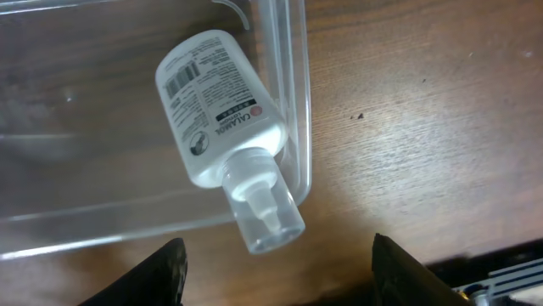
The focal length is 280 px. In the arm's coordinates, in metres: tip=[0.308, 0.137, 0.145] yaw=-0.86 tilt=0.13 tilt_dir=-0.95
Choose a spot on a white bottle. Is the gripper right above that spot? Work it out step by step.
White bottle: at (226, 124)
Where the gripper would land: (258, 186)
Error right in the picture ~ -0.014 m
Error up in the picture ~ 0.024 m
Picture right, in the arm's axes = (cos(yaw), sin(yaw)) = (cos(-0.86), sin(-0.86)) = (0.652, -0.758)
Picture up, in the arm's axes = (-sin(yaw), cos(yaw)) = (0.758, 0.652)
Move = error right * picture right + error up * picture up = -0.014 * (0.652, -0.758) + 0.024 * (0.758, 0.652) = (0.009, 0.026) m
New position = tip + move = (0.308, 0.137) + (0.009, 0.026) = (0.317, 0.163) m
Distance to move = sqrt(0.009**2 + 0.026**2) = 0.028 m
Lined up (within 0.02 m)? 0.028 >= 0.02, so no
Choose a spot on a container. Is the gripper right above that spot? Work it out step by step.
Container: at (97, 187)
Where the gripper would land: (258, 186)
Error right in the picture ~ -0.136 m
Error up in the picture ~ -0.061 m
Picture right, in the arm's axes = (cos(yaw), sin(yaw)) = (cos(-0.86), sin(-0.86)) = (0.652, -0.758)
Picture up, in the arm's axes = (-sin(yaw), cos(yaw)) = (0.758, 0.652)
Move = error right * picture right + error up * picture up = -0.136 * (0.652, -0.758) + (-0.061) * (0.758, 0.652) = (-0.135, 0.063) m
New position = tip + move = (0.308, 0.137) + (-0.135, 0.063) = (0.173, 0.200) m
Distance to move = sqrt((-0.135)**2 + 0.063**2) = 0.149 m
Lined up (within 0.02 m)? 0.149 >= 0.02, so no
